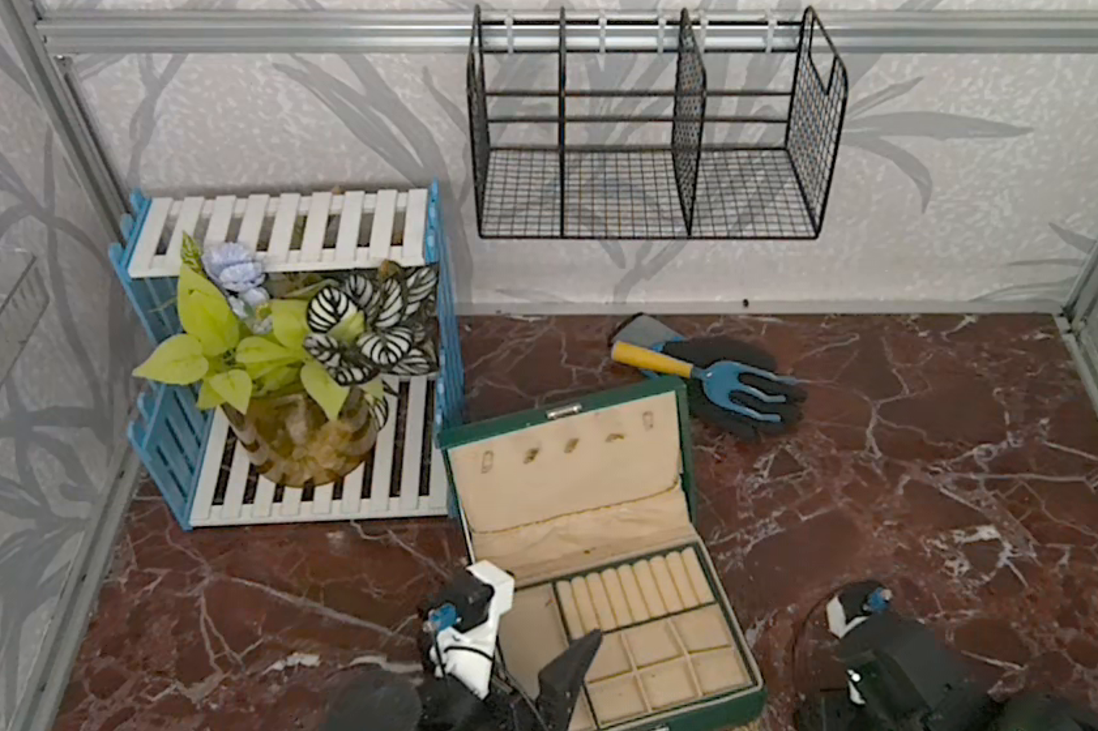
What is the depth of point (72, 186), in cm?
106.4
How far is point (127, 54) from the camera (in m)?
0.99
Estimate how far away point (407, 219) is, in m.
0.93
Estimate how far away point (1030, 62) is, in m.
1.01
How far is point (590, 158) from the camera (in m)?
1.12
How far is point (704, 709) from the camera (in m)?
0.85
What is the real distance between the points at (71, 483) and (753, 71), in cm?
87.1
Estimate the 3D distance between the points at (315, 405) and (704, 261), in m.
0.57
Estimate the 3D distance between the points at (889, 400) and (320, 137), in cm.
72.6
